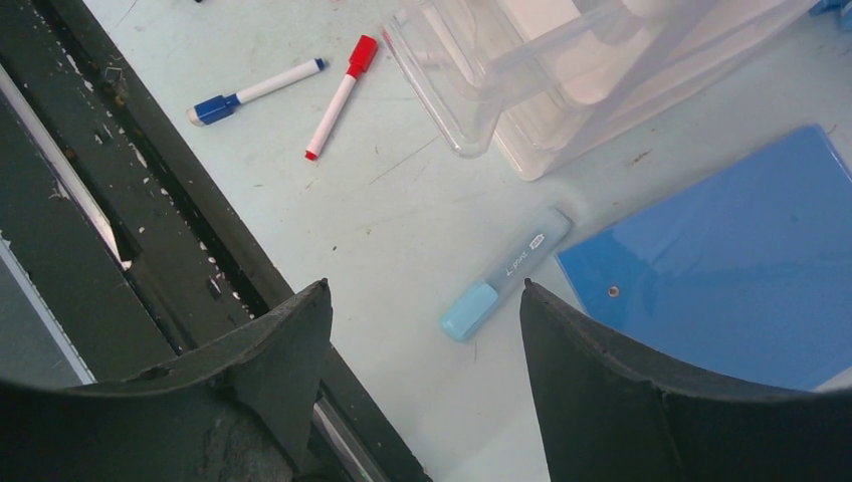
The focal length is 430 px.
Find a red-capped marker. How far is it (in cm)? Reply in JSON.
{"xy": [365, 50], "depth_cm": 33.0}
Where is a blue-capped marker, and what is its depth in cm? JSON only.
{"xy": [217, 107], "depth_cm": 32.9}
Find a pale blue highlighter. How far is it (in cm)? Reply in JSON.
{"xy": [530, 246], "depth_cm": 30.9}
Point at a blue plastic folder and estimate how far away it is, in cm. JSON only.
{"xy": [714, 276], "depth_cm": 30.0}
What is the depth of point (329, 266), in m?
0.322
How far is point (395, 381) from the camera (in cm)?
31.1
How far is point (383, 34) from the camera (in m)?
0.342
